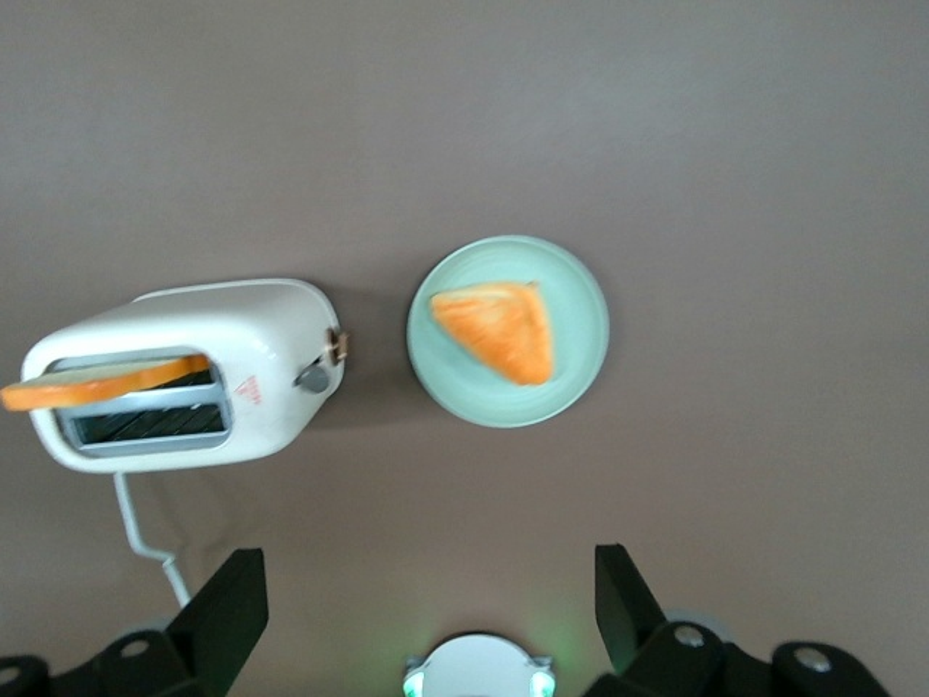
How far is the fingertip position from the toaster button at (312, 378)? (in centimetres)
32.4 centimetres

